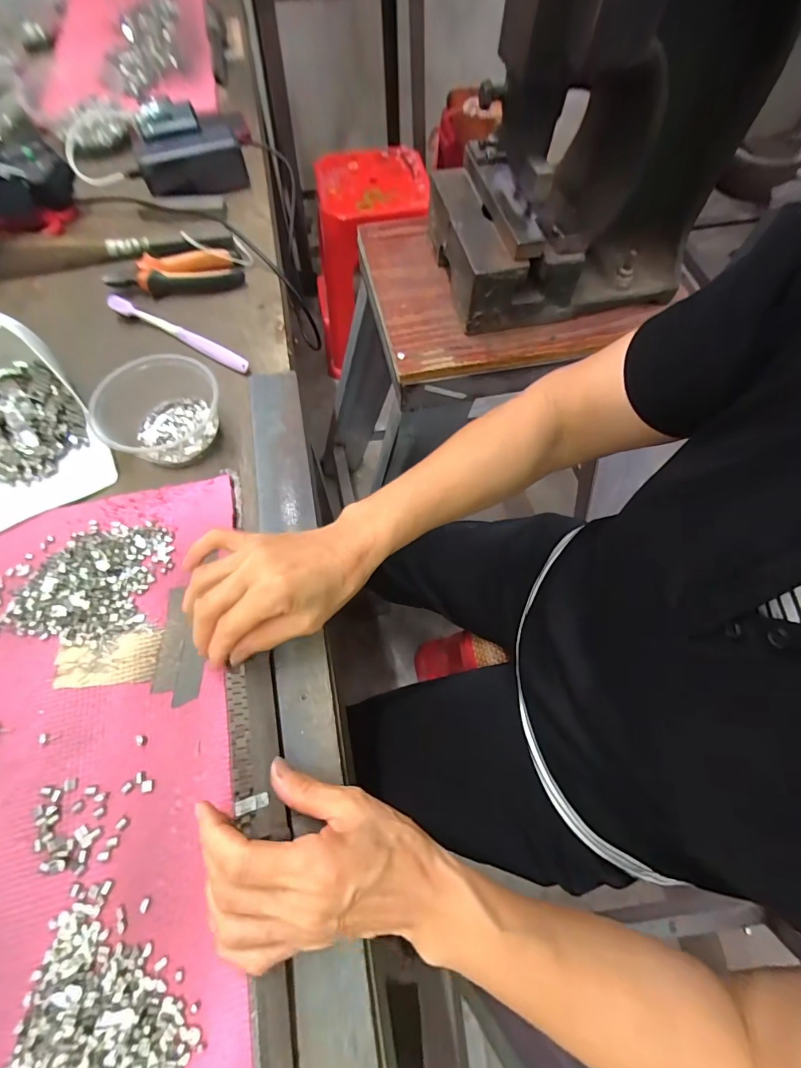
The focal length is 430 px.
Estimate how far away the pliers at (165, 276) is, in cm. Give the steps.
Edge pixels: (103, 281), (243, 268)
True span parallel to the image plane ≈ 16.4 cm
Apparent span = √((243 - 103)² + (281 - 268)²) = 141 px
Depth = focal length · true span / apparent span = 430 · 16.4 / 141 = 50.0 cm
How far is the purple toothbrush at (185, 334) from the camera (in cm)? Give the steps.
Edge pixels: (107, 299), (249, 369)
True span parallel to the image plane ≈ 17.2 cm
Apparent span = √((249 - 107)² + (369 - 299)²) = 158 px
Depth = focal length · true span / apparent span = 430 · 17.2 / 158 = 46.8 cm
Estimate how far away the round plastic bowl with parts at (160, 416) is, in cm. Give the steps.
Edge pixels: (87, 410), (218, 410)
True span parallel to the image plane ≈ 11.9 cm
Apparent span = 218 - 87 = 131 px
Depth = focal length · true span / apparent span = 430 · 11.9 / 131 = 39.1 cm
